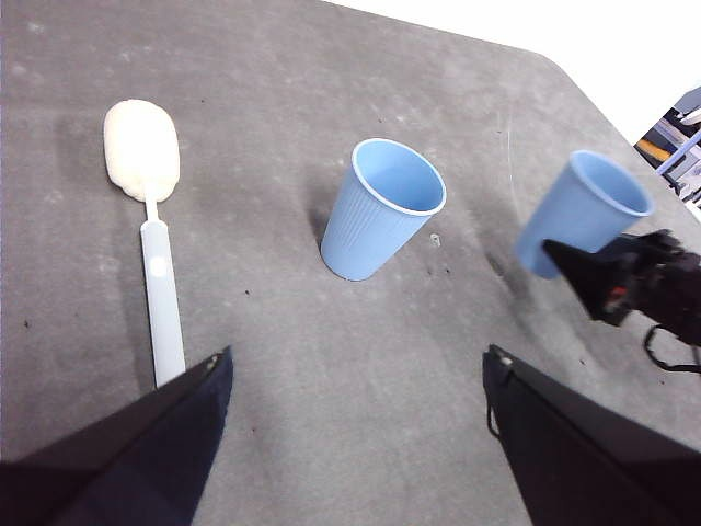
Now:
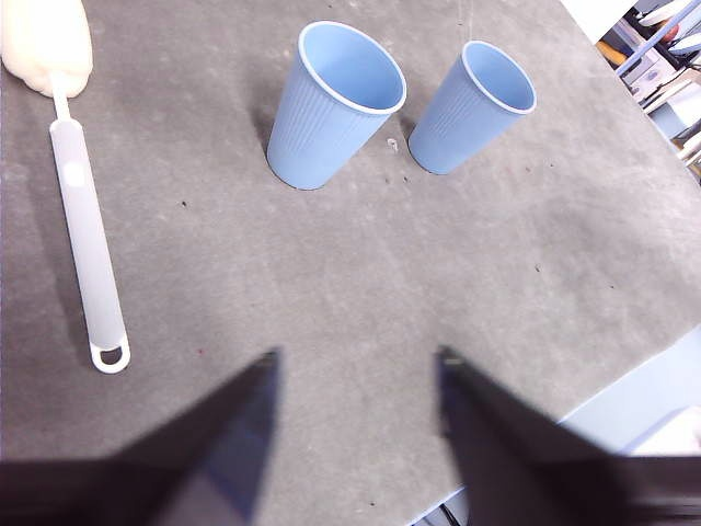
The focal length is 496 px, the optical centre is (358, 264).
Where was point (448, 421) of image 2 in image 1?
on the gripper
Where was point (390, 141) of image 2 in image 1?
[433, 237]
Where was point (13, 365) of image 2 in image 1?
hidden
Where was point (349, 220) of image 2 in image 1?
[394, 309]
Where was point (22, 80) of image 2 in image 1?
[121, 188]
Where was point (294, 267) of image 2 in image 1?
[341, 353]
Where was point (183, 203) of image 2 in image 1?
[246, 292]
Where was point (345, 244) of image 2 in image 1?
[390, 332]
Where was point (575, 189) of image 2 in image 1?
hidden
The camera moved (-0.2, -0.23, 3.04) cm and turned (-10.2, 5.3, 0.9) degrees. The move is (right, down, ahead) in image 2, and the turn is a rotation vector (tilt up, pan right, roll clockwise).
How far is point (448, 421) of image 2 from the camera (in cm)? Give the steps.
Match in image 1: it moves with the camera, so can't triangulate
Depth ≈ 11.9 cm
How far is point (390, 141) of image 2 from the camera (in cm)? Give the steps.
Match in image 1: (433, 237)
Lens distortion: small
With the camera's turn undone = (433, 237) rotated by (10.2, -5.3, -0.9) degrees = (387, 146)
Shift in y = 146 − 141 = 5 px, too small to triangulate
Depth ≈ 50.0 cm
